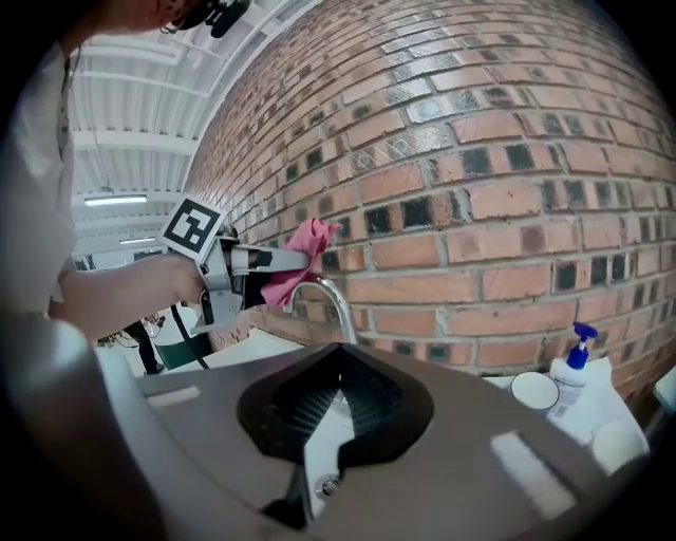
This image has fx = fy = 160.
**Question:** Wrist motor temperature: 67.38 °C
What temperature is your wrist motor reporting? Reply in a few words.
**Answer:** 67.38 °C

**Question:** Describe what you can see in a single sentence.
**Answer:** A person uses a hand-held gripper with a square black-and-white marker to hold a pink cloth by a curved metal faucet, in front of a brick wall.

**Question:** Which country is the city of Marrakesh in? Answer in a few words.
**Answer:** Morocco

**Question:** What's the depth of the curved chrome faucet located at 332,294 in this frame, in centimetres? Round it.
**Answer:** 25 cm.

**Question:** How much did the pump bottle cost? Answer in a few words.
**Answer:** I can't tell from the photo.

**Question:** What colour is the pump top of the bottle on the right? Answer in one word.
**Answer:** Blue

